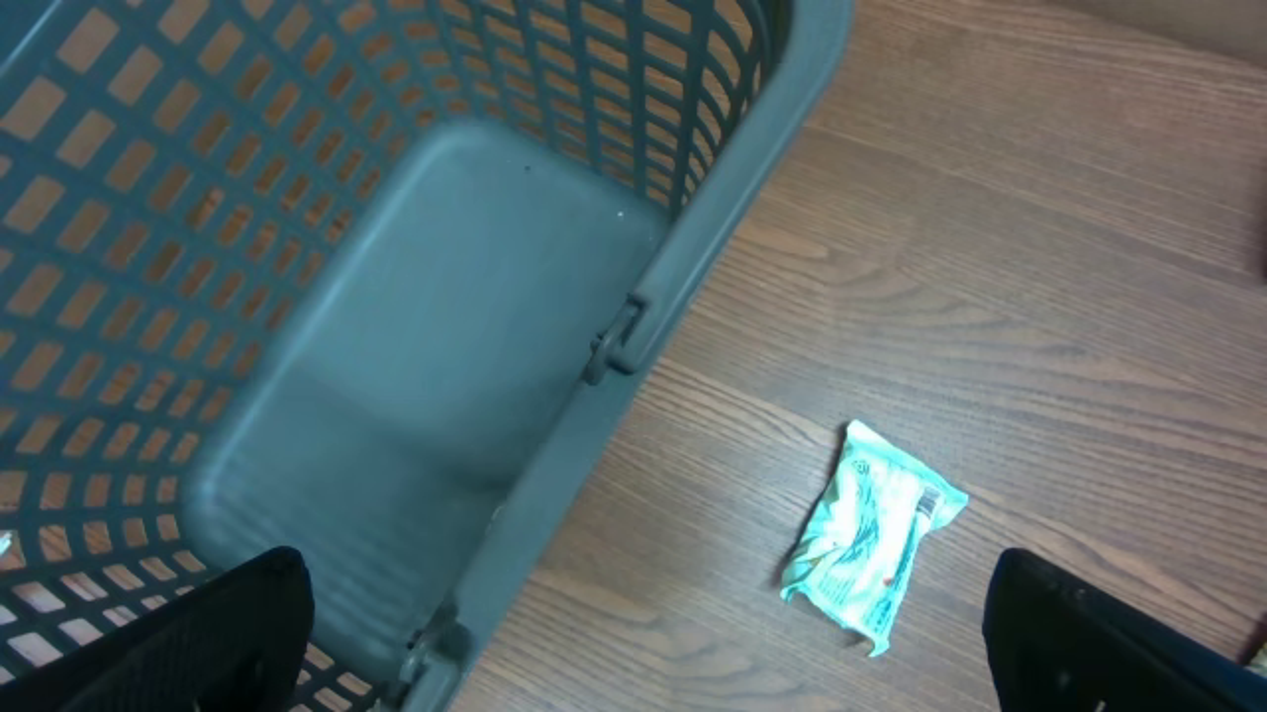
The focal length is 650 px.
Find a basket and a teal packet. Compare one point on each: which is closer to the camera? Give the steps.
Basket: at (371, 210), depth ≈ 46.7 cm
Teal packet: at (885, 501), depth ≈ 40.5 cm
Compare the depths: 40.5 < 46.7
Answer: teal packet
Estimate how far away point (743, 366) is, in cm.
45.7
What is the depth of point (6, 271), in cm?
27.9
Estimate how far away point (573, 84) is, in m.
0.368
